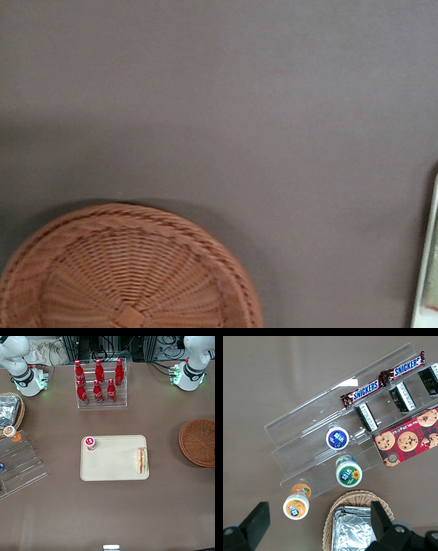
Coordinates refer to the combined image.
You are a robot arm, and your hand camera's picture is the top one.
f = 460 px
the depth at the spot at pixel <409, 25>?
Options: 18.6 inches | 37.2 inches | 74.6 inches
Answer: 18.6 inches
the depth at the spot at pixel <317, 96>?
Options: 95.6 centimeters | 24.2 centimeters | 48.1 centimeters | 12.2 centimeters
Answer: 48.1 centimeters
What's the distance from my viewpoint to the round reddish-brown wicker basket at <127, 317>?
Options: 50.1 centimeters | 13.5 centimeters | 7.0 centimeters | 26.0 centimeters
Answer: 50.1 centimeters
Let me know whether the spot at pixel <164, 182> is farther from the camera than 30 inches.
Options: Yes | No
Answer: No
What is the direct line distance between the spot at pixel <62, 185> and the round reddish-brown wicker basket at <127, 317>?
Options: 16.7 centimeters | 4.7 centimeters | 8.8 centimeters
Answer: 16.7 centimeters
